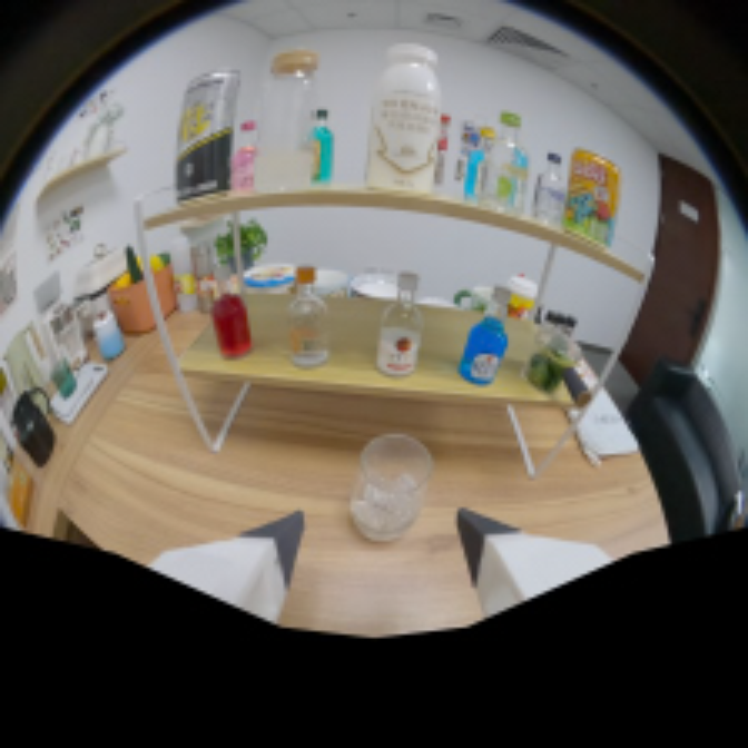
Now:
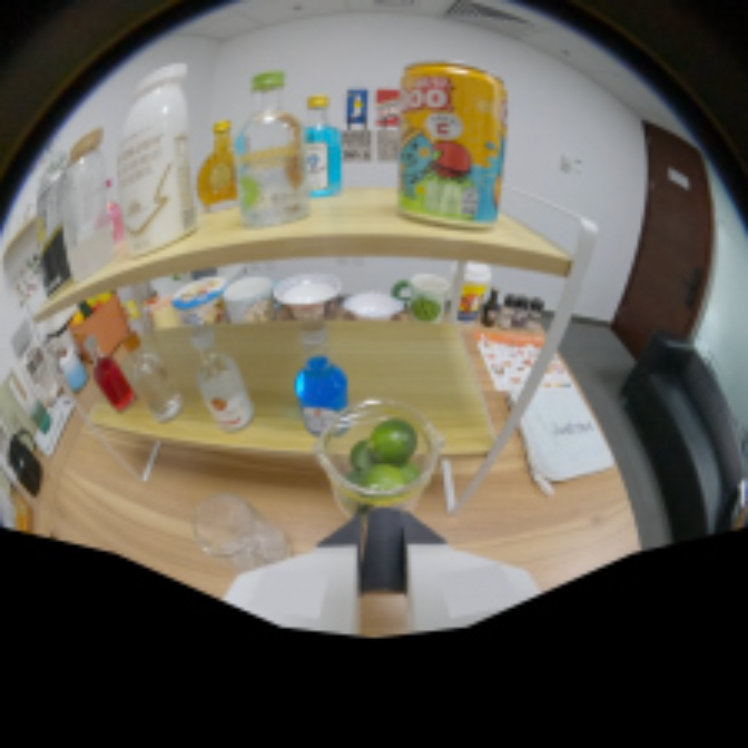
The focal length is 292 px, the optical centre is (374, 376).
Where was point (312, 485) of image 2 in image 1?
hidden
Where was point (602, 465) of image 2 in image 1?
[630, 449]
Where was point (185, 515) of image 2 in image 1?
[275, 485]
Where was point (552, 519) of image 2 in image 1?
[601, 486]
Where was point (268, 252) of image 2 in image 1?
[526, 229]
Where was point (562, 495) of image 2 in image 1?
[606, 468]
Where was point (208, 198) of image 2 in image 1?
hidden
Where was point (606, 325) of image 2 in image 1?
[612, 353]
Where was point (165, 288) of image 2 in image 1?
hidden
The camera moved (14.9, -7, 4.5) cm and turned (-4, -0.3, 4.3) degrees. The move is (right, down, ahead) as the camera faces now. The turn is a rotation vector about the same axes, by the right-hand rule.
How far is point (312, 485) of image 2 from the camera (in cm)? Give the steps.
Same point in image 1: hidden, so can't triangulate
Depth by eye ≈ 36.9 cm
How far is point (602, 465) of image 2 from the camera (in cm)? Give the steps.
Same point in image 1: (630, 449)
Lens distortion: too large to triangulate
Depth by eye ≈ 35.6 cm
